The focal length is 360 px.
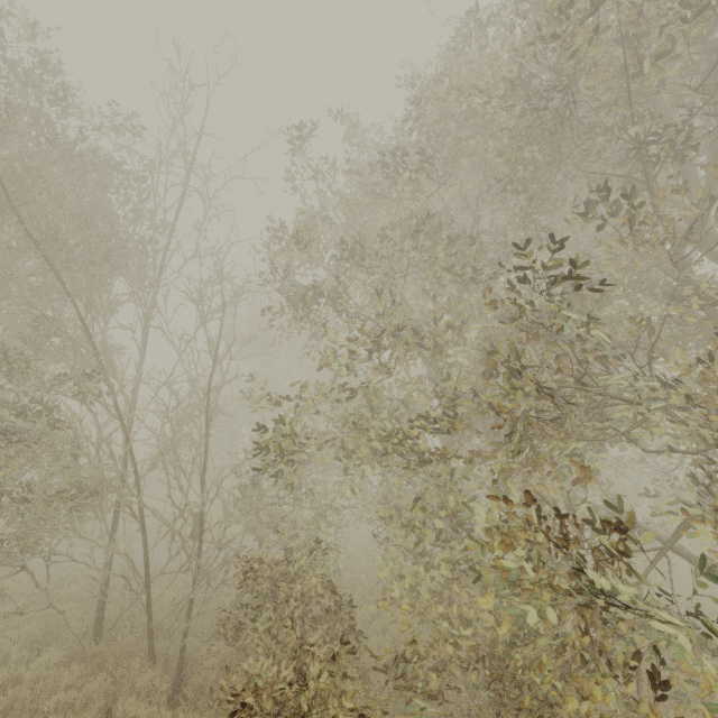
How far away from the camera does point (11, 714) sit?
5445 mm

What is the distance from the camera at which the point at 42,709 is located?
576 centimetres

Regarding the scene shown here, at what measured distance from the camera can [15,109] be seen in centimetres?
806

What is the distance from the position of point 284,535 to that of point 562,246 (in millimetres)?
6963

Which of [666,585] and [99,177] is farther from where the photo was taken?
[666,585]

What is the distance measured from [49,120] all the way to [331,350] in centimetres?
826

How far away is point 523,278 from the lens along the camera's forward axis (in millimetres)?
3711

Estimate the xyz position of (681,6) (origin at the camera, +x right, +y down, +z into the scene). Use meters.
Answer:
(3.67, -4.02, 4.09)

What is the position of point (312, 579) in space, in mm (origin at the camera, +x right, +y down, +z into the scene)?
(-830, 3931, 6402)

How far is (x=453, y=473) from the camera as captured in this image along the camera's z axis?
4836mm

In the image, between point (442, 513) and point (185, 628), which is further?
point (185, 628)

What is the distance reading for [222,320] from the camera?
775cm

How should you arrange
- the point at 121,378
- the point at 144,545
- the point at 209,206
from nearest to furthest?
1. the point at 144,545
2. the point at 121,378
3. the point at 209,206

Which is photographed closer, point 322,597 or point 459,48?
point 322,597

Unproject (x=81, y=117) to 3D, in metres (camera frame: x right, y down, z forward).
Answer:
(-5.80, -5.05, 7.50)

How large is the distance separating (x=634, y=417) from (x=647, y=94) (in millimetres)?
5134

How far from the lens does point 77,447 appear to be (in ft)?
20.0

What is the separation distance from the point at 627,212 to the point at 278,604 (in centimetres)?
844

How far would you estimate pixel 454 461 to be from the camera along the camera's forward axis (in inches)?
192

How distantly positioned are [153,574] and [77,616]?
3.05 meters

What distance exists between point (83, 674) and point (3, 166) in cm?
924

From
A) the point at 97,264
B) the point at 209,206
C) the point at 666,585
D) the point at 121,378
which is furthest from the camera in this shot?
the point at 666,585

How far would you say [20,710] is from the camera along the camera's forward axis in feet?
18.6
